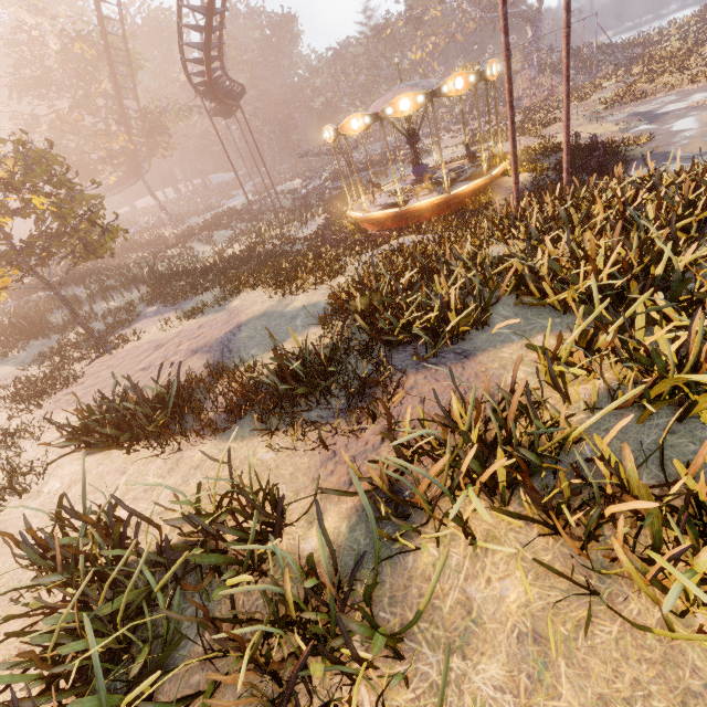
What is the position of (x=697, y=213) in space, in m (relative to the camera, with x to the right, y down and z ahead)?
(6.05, -2.46, 6.22)

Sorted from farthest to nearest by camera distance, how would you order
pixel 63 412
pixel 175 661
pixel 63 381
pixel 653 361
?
pixel 63 381
pixel 63 412
pixel 653 361
pixel 175 661

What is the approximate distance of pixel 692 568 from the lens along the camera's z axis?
2.47 metres

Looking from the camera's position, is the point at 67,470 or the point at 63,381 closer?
the point at 67,470

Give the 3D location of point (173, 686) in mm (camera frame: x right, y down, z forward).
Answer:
(-1677, 3112, 3303)

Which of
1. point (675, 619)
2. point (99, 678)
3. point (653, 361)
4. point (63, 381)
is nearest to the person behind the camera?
point (675, 619)

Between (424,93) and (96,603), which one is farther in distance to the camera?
(424,93)

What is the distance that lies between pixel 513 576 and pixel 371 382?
10.4ft

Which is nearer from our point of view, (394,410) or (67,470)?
(394,410)

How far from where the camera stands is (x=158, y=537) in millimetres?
4828

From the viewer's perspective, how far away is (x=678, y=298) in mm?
4914

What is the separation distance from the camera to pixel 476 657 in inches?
110

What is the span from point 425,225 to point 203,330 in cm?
937

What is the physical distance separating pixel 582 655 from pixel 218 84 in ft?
94.0

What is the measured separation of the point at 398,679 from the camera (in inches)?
99.3

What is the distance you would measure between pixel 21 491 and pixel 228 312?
21.9 ft

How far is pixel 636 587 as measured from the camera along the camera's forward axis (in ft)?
9.32

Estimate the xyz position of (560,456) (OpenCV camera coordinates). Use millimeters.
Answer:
(2304, 1149, 3932)

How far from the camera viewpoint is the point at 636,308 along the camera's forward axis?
4383mm

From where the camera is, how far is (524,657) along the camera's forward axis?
8.92 feet

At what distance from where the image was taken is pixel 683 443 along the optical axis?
362 cm

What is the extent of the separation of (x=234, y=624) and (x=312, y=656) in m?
0.98

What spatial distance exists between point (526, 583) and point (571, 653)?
2.00ft
